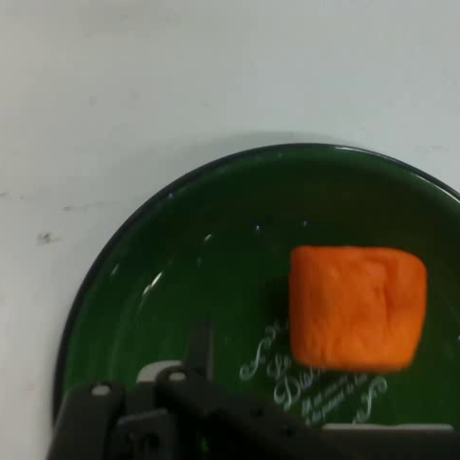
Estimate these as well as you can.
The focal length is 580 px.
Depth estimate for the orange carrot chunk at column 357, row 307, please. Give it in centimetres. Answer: Maybe 24.4 cm.
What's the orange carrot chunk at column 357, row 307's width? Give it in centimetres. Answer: Best guess: 5.9 cm.
